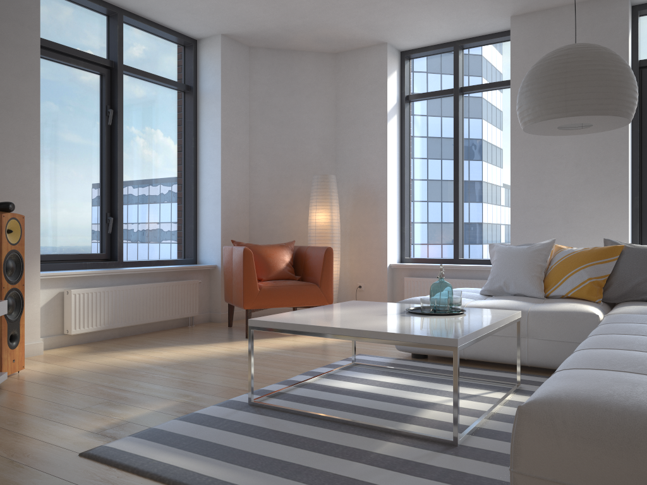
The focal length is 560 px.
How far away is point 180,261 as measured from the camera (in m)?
5.79

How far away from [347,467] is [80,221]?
3.80 m

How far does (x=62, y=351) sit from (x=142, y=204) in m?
1.75

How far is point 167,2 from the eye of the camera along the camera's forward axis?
5059 mm

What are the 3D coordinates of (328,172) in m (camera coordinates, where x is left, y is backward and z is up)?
(-0.06, -6.39, 0.80)

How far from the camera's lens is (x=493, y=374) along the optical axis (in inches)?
137

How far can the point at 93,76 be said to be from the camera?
200 inches

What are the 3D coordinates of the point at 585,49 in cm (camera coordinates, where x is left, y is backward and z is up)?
(-132, -283, 98)

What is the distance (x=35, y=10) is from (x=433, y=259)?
4330 mm

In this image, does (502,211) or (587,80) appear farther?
(502,211)

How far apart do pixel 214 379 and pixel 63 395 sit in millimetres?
831

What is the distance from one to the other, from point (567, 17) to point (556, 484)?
4.84m

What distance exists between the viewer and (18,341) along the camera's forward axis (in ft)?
11.5

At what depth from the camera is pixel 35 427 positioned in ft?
8.29

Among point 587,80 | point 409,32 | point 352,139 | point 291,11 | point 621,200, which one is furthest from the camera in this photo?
point 352,139

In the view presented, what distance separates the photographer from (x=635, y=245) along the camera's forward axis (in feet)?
12.8

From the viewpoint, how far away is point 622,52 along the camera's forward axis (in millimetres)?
4865

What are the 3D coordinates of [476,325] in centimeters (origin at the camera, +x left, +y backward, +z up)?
(-72, -262, -39)

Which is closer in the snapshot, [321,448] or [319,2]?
[321,448]

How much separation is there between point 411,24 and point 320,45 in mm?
1080

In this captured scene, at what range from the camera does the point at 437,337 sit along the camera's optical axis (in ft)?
7.55

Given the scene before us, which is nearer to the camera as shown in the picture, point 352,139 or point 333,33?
point 333,33

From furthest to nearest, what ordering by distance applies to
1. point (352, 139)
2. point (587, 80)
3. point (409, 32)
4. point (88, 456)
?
1. point (352, 139)
2. point (409, 32)
3. point (587, 80)
4. point (88, 456)
